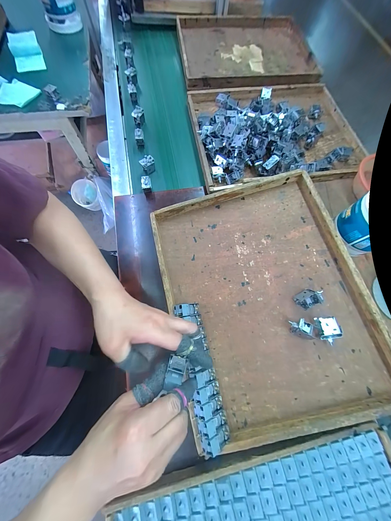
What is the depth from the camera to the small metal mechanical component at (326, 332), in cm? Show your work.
Edges: (313, 318), (342, 336)
Actual size across the line of sight ≈ 6.7 cm
Size in pixels = √((342 − 313)² + (336 − 318)²) = 34 px
Focal length ≈ 190 px
Depth = focal length × actual size / size in pixels = 190 × 6.7 / 34 = 37.4 cm
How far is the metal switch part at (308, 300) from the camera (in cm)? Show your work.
Edges: (295, 303), (323, 291)
Actual size across the line of sight ≈ 6.3 cm
Size in pixels = √((323 − 295)² + (303 − 291)²) = 30 px
Depth = focal length × actual size / size in pixels = 190 × 6.3 / 30 = 39.9 cm
